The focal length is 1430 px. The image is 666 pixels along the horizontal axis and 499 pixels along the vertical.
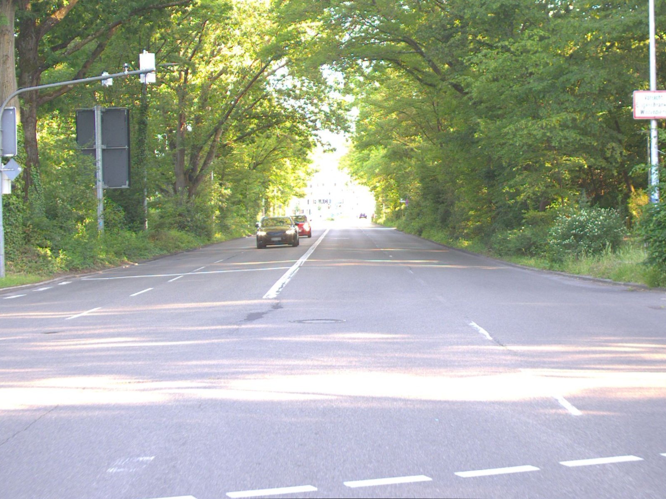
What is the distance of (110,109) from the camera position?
2123 inches

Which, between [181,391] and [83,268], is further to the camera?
[83,268]

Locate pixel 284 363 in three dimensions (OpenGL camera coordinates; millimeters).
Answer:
(-494, -1157, -14605)

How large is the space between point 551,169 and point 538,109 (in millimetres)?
8585

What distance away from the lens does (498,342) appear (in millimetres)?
16516

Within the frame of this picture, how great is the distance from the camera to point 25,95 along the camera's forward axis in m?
36.7

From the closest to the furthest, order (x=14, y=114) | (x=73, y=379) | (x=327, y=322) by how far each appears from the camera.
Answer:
1. (x=73, y=379)
2. (x=327, y=322)
3. (x=14, y=114)

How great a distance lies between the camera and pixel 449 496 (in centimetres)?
791

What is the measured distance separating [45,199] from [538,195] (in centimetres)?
1511

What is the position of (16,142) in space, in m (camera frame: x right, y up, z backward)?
(-8.17, 2.74, -36.93)

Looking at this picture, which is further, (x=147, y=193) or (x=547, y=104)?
(x=147, y=193)

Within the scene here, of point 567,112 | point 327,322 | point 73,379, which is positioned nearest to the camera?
point 73,379

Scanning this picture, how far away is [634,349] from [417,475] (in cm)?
777

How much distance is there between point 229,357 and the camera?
15.3 metres

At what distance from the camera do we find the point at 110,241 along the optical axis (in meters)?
47.5

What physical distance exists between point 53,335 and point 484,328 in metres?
5.73

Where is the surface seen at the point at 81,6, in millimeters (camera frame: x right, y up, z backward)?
(-7935, 7621, -45126)

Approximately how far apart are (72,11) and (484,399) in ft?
117

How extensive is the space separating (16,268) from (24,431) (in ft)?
87.6

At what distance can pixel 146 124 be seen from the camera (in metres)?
67.8

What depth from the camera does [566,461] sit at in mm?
8955

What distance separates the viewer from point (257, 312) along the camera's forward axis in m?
21.9
